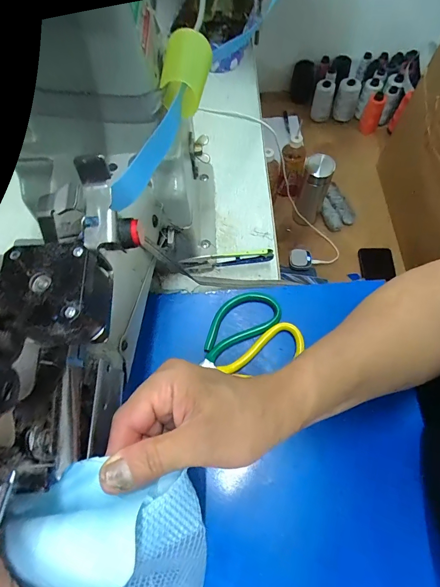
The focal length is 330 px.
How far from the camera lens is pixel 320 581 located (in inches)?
13.95

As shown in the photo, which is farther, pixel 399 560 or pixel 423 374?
pixel 399 560

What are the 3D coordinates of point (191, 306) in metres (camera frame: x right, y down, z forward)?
(-0.035, 0.016, 0.399)

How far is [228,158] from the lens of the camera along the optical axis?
0.508 metres

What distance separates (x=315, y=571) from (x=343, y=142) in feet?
3.334

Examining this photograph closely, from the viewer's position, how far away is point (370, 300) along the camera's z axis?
11.56 inches

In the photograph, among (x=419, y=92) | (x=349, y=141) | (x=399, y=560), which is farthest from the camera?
(x=349, y=141)

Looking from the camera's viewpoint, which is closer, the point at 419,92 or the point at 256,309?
the point at 256,309

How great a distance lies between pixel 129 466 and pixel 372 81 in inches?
42.89

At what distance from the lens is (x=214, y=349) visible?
37.5cm

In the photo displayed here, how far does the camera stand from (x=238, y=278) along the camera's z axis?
0.441 metres

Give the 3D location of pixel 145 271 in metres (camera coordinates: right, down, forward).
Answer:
(-0.068, -0.020, 0.297)

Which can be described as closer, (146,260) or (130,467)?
(130,467)

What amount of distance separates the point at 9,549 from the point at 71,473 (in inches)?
1.56

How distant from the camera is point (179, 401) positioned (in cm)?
20.9

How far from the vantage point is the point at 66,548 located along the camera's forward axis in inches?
6.24

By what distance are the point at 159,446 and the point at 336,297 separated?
27.6 centimetres

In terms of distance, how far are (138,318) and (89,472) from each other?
12.9 centimetres

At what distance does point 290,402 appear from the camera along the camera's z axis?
21.9 cm

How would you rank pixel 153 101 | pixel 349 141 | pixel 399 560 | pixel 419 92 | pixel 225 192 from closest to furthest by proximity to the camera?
pixel 153 101
pixel 399 560
pixel 225 192
pixel 419 92
pixel 349 141

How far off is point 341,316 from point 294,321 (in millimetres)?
53

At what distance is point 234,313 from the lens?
395 millimetres

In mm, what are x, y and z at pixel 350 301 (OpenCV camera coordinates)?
(153, 10, 383)
